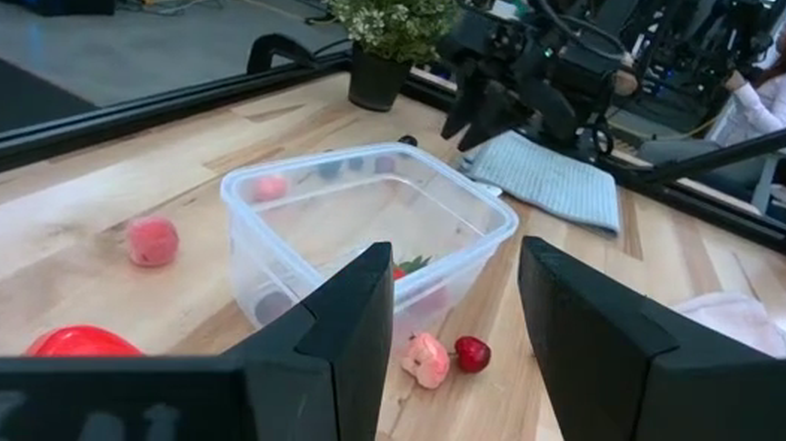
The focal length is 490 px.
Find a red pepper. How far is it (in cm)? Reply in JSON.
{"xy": [81, 341], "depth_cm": 19.6}
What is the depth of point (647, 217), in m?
0.642
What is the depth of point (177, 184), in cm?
38.9
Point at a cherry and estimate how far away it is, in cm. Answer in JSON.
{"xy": [472, 352], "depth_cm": 30.2}
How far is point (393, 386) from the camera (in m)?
0.282
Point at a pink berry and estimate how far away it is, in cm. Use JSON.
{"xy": [151, 230], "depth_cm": 30.1}
